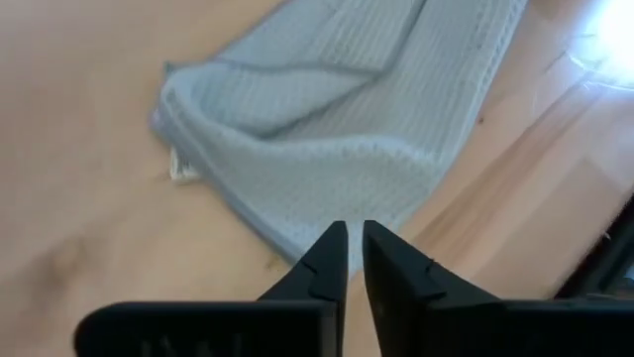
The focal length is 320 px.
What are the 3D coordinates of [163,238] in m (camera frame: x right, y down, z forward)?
(-0.099, 0.036, 0.203)

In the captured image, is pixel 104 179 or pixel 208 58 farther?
pixel 208 58

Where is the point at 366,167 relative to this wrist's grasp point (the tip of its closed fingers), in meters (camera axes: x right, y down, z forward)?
(0.021, -0.029, 0.106)

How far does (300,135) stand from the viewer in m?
0.225

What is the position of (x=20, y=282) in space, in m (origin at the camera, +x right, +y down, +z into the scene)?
(-0.174, 0.058, 0.184)

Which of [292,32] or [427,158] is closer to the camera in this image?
[427,158]

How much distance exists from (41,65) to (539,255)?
38.5 cm

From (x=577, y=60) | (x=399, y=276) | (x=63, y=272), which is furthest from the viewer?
(x=577, y=60)

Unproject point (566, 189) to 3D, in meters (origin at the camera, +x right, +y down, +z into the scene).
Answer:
(0.198, 0.007, 0.255)

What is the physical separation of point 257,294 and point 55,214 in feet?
0.441

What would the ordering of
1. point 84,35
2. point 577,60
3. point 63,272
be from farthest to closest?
point 577,60
point 84,35
point 63,272

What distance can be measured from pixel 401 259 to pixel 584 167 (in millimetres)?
277

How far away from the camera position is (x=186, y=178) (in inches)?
8.48

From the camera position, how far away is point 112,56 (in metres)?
0.233

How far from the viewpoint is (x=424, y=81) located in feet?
0.826

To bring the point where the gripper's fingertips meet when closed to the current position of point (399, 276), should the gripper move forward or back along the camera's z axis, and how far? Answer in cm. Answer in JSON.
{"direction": "back", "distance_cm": 4.2}

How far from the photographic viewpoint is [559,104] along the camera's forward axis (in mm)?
279

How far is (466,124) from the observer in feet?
0.802

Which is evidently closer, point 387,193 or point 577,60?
point 387,193

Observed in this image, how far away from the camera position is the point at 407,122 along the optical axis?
237 millimetres

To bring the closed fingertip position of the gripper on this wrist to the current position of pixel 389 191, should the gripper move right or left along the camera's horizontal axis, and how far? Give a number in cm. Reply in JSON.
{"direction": "right", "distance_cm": 3.8}

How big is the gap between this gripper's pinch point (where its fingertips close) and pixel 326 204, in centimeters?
10.5

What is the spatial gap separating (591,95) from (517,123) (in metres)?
0.088

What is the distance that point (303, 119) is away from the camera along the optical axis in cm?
22.8

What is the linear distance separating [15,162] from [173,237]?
0.369ft

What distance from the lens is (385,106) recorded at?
24.0 centimetres

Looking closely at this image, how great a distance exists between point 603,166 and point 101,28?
16.42 inches
